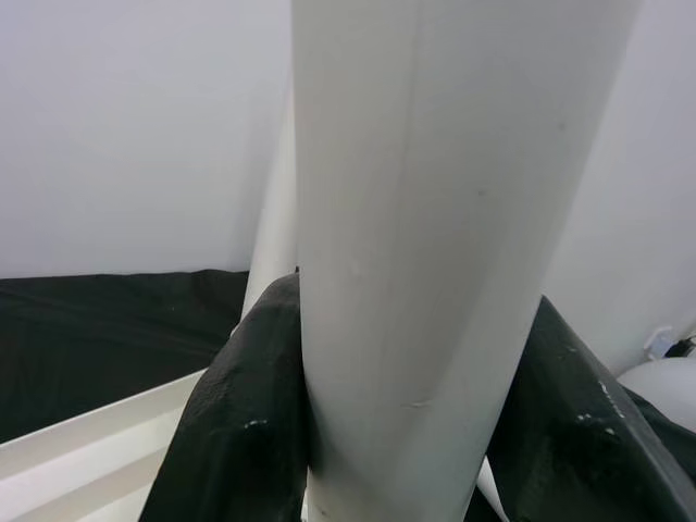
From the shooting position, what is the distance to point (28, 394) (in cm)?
40.7

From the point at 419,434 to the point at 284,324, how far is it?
0.025 m

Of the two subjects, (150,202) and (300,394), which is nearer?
(300,394)

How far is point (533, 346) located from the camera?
2.52 inches

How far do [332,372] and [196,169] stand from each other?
1.415 ft

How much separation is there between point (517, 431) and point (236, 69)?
432mm

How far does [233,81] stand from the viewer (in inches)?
16.68

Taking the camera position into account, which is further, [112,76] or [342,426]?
[112,76]

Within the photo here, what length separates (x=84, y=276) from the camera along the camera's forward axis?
0.466 meters

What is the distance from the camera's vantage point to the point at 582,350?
0.211 feet

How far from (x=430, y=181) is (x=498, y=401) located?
1.25 inches

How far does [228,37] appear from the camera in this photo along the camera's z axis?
0.403m

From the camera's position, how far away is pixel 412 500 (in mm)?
66

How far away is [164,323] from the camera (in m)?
0.495

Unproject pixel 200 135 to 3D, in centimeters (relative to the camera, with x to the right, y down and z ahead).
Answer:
(-14.9, -12.1, 43.5)

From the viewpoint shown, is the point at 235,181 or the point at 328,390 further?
the point at 235,181

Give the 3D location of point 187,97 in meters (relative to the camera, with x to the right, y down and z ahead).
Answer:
(-0.154, -0.151, 0.414)

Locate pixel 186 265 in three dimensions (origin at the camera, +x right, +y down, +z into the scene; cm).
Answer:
(-18.4, 0.7, 49.2)

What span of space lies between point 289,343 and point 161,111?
0.412 m

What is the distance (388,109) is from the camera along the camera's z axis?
5.5 centimetres
